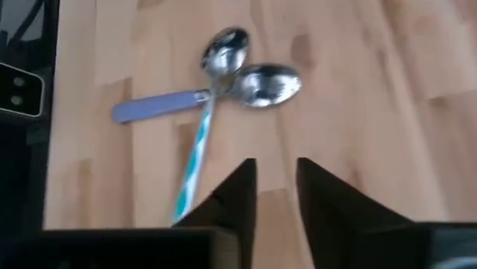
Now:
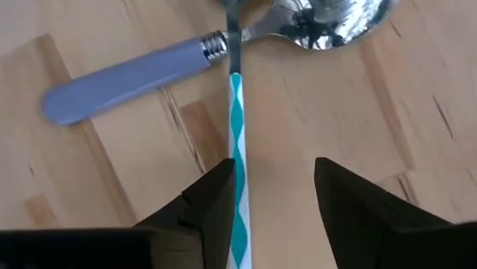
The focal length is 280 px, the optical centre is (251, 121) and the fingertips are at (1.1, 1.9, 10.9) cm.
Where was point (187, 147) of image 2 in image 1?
[174, 146]
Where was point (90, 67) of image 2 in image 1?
[143, 95]
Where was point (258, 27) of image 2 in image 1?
[225, 90]
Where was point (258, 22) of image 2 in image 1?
[226, 88]
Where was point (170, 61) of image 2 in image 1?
[180, 99]
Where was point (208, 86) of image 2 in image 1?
[196, 117]
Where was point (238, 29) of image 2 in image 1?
[216, 90]
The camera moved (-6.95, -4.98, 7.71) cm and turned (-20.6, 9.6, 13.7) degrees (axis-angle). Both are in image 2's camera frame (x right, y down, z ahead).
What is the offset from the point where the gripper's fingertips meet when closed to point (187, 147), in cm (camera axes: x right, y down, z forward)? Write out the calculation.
In image 1: (174, 146)
Lens distortion: small
Without the rotation = (174, 146) rotated by (20.6, -9.6, -13.7) degrees = (115, 68)
Parallax in y = 68 - 147 = -79 px
Pixels from centre = 68 - 121 = -53 px
Depth = (focal length × move down - pixels from centre × move ahead) / parallax = (280 × (-4.98) - (-53) × 7.71) / (-79) = (-1394.4 - (-408.63)) / (-79) = -985.77 / (-79) = 12.5 cm
Right of the camera = (x - centre x) × depth / focal length = (187 - 251) × 12.5 / 280 = -2.9 cm
Down from the camera = (y - centre y) × depth / focal length = (147 - 121) × 12.5 / 280 = 1.2 cm
From the fingertips = (right, down, depth) - fingertips = (-2.9, 1.2, 12.5) - (1.1, 1.9, 10.9) = (-4.0, -0.7, 1.6) cm
Between the fingers? no
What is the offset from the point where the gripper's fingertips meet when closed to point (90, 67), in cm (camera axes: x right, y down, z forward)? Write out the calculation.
In image 1: (143, 95)
Lens distortion: small
Without the rotation = (143, 95) rotated by (20.6, -9.6, -13.7) degrees = (54, 18)
Parallax in y = 18 - 67 = -49 px
Pixels from centre = 18 - 121 = -103 px
Depth = (focal length × move down - pixels from centre × move ahead) / parallax = (280 × (-4.98) - (-103) × 7.71) / (-49) = (-1394.4 - (-794.13)) / (-49) = -600.27 / (-49) = 12.3 cm
Right of the camera = (x - centre x) × depth / focal length = (90 - 251) × 12.3 / 280 = -7.1 cm
Down from the camera = (y - centre y) × depth / focal length = (67 - 121) × 12.3 / 280 = -2.4 cm
From the fingertips = (right, down, depth) - fingertips = (-7.1, -2.4, 12.3) - (1.1, 1.9, 10.9) = (-8.2, -4.3, 1.4) cm
Between the fingers? no
